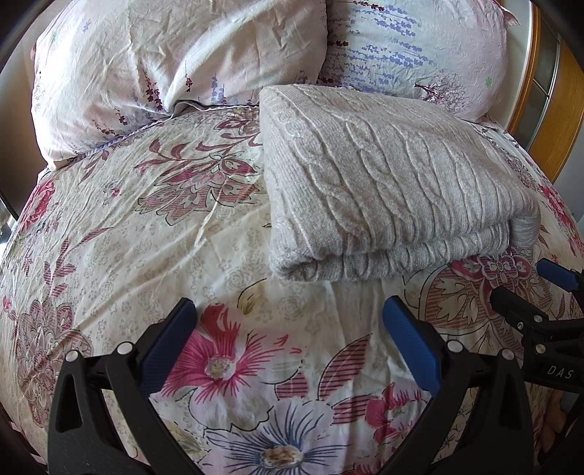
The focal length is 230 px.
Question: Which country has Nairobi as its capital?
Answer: Kenya

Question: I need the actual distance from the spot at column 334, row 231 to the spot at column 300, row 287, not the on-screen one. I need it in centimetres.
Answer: approx. 4.1 cm

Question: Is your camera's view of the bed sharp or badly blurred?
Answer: Sharp and clear

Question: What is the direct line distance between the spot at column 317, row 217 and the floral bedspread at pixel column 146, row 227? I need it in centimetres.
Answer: approx. 12.8 cm

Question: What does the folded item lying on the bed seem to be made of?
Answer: It seems to be made of a soft, textured fabric.

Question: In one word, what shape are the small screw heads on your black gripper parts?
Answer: Round

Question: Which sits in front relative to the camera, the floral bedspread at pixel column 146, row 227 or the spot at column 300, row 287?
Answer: the spot at column 300, row 287

